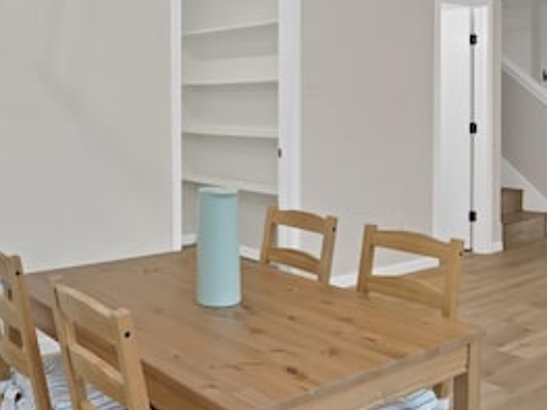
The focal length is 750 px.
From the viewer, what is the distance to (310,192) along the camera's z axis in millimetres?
4989

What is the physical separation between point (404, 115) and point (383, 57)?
477mm

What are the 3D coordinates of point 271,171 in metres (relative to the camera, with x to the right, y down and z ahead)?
(-0.02, -0.26, 5.72)

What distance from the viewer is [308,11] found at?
4.83m

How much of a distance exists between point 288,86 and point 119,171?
4.42 feet

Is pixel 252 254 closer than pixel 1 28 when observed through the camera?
No

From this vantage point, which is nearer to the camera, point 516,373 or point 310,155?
point 516,373

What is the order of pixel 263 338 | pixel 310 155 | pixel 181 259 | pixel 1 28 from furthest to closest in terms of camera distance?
pixel 310 155, pixel 1 28, pixel 181 259, pixel 263 338

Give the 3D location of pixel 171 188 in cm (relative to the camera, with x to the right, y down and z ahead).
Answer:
(-58, -10, 427)

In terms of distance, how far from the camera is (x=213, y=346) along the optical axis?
1844mm

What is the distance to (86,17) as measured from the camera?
3821mm

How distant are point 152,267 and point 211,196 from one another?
685mm

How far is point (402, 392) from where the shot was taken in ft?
5.95

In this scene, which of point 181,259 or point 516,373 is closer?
point 181,259

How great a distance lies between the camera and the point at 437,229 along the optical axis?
6004 mm

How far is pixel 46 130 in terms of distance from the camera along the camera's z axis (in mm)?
3759

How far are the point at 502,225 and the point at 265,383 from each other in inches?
215

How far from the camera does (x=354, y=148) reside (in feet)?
17.2

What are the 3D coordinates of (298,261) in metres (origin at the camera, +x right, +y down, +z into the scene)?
(0.09, 0.20, 2.78)

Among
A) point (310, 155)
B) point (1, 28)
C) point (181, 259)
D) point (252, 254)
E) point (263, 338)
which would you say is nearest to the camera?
point (263, 338)

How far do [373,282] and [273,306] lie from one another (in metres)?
0.44

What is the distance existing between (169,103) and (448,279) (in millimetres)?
2378

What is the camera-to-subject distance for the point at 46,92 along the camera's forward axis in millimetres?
3734
